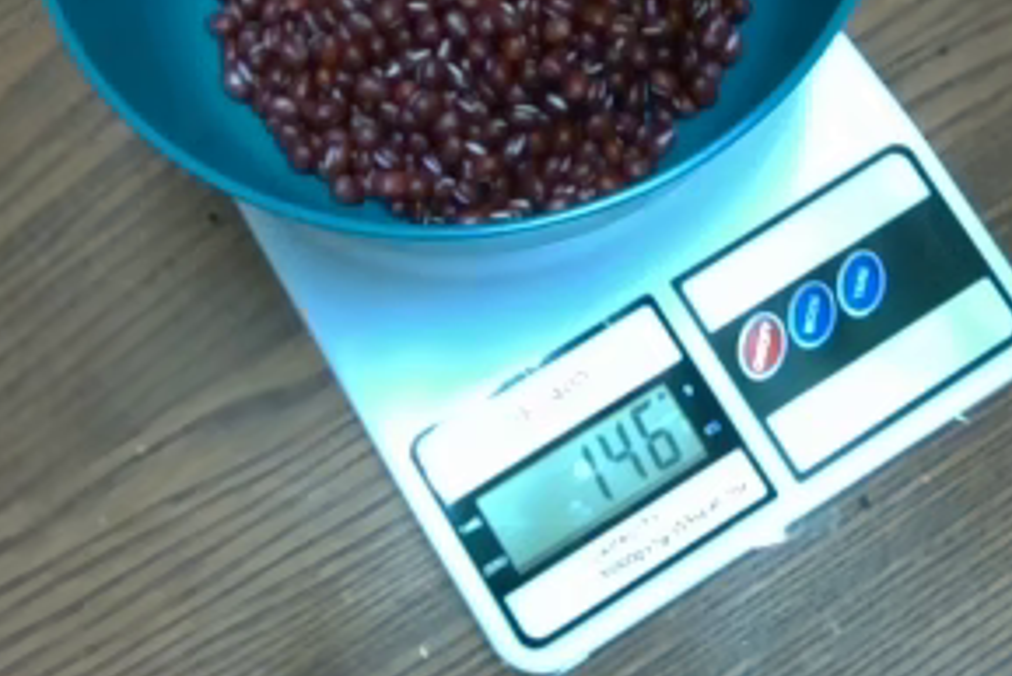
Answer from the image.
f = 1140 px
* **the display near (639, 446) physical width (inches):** 0.8
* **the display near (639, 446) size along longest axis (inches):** 2.0
